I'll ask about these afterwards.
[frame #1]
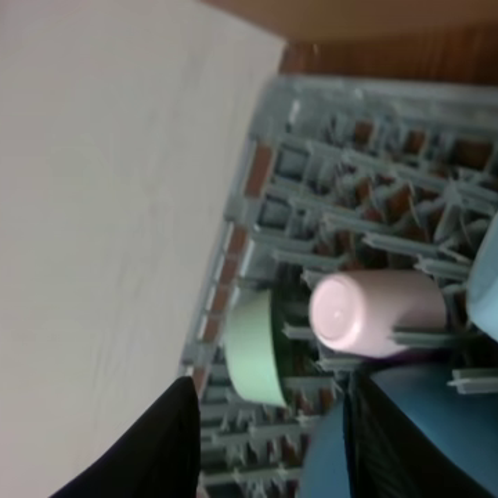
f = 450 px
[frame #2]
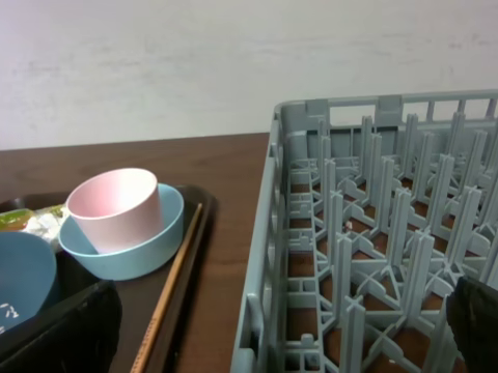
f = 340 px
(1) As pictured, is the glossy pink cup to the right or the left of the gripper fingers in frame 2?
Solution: Left.
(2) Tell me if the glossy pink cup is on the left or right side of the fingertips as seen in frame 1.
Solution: Right.
